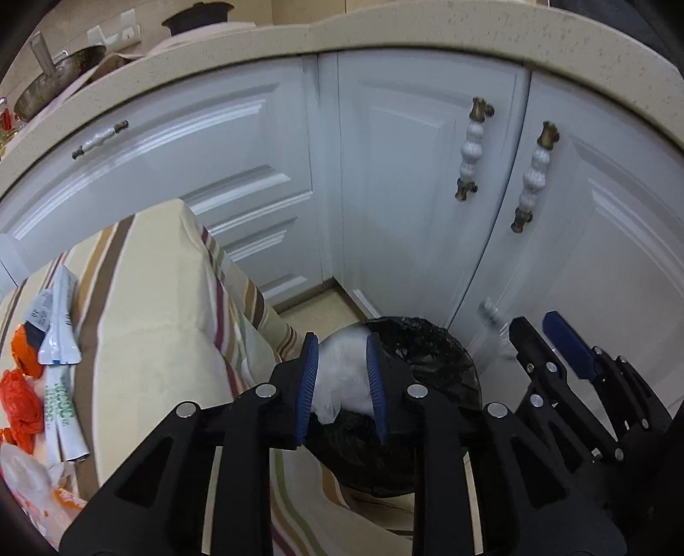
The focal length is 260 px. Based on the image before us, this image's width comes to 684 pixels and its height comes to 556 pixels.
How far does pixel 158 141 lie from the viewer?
32.6cm

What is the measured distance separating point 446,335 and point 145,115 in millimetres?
608

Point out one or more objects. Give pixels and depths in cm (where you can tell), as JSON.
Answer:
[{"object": "striped cream cloth table cover", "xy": [162, 308], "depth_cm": 15.5}, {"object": "crinkled black plastic bin liner", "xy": [440, 364], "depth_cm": 39.8}, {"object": "speckled beige stone-like countertop", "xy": [427, 30]}, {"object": "glossy white painted cabinet doors", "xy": [427, 180], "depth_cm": 32.7}]

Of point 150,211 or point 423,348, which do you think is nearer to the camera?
point 150,211

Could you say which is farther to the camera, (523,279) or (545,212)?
(523,279)

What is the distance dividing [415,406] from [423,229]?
1.121 ft

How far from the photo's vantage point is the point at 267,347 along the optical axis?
0.975 ft

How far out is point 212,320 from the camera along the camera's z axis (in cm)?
18.1

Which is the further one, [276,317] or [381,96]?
[276,317]

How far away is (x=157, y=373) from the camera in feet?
0.39

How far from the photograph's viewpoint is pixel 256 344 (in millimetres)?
261

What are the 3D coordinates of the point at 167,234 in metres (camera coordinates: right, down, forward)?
(-0.177, -0.043, 0.221)

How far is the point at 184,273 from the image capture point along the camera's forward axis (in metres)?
0.18

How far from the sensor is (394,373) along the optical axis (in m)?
0.09

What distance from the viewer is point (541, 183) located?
17.4 cm

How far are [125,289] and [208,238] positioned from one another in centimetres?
15.4

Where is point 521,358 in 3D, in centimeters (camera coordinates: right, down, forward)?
(9.6, 4.4, 11.5)

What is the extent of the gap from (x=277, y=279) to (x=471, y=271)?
1.684 feet
